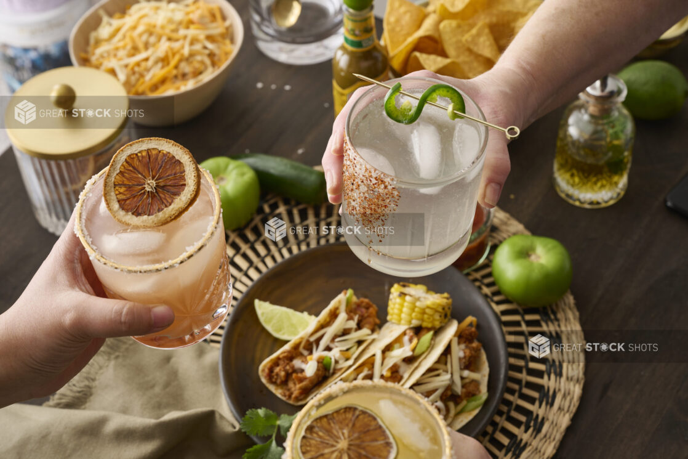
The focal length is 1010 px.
* **the gold lidded glass jar seen at (64, 135) depth (from camera):** 83.3cm
* **the wooden cocktail skewer seen at (506, 131) camera range:** 62.6cm
* **straight-line distance the spot at pixel (643, 345) to the wooden cocktail skewer seen at (506, 131):** 29.7cm
